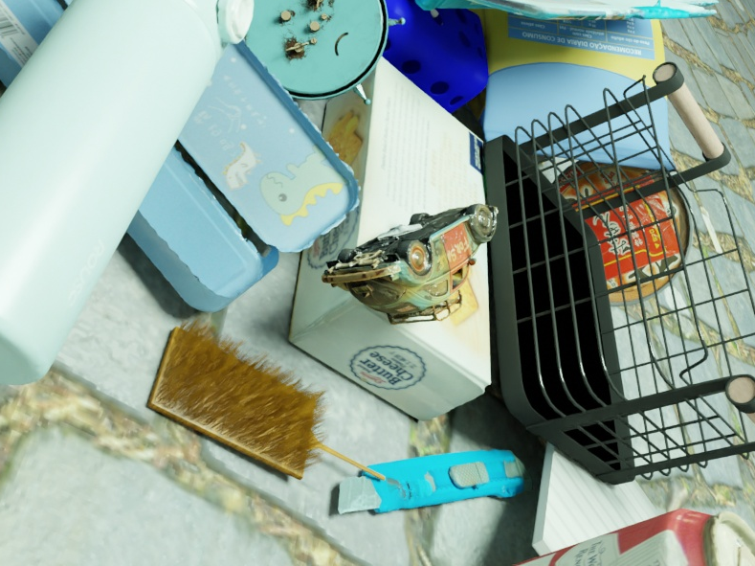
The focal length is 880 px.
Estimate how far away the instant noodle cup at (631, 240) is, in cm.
75.4
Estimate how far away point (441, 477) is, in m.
0.478
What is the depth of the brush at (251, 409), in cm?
41.2
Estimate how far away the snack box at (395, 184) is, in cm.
53.5
